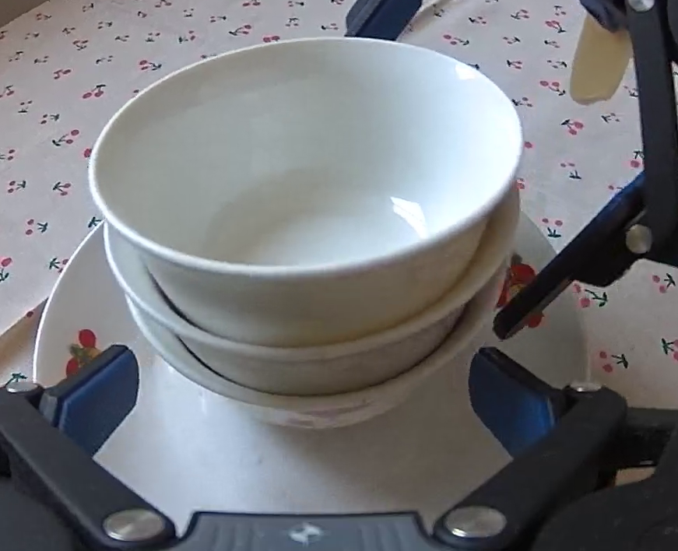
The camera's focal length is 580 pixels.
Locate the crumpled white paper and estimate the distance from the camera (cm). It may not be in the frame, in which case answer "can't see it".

can't see it

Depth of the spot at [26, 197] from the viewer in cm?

It's about 28.0 cm away.

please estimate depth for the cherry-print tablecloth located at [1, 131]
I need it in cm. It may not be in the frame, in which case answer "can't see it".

It's roughly 31.6 cm from the lens.

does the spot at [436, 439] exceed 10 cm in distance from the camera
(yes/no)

yes

